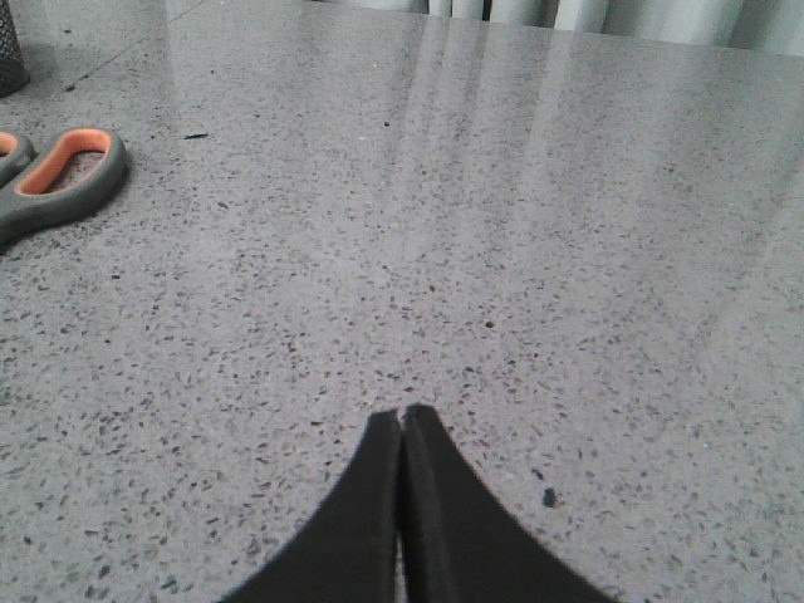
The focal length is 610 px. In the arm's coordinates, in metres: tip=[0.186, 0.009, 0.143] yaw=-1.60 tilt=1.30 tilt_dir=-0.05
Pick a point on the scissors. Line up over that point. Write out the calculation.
Scissors: pixel (32, 207)
Going straight down, the gripper lands at: (401, 576)
Gap right in the picture ≈ -0.138 m
Gap up in the picture ≈ 0.135 m
Picture right, in the arm's axes = (cos(yaw), sin(yaw)) = (cos(-1.60), sin(-1.60)) = (-0.029, -1.000)
Picture up, in the arm's axes = (-sin(yaw), cos(yaw)) = (1.000, -0.029)
Move = gap right × picture right + gap up × picture up = -0.138 × (-0.029, -1.000) + 0.135 × (1.000, -0.029) = (0.139, 0.134) m
New position = tip + move = (0.186, 0.009) + (0.139, 0.134) = (0.325, 0.143) m
Length of the move = √(0.139² + 0.134²) = 0.193 m
Lined up to begin with (within 0.02 m)? 0.193 ≥ 0.02, so no
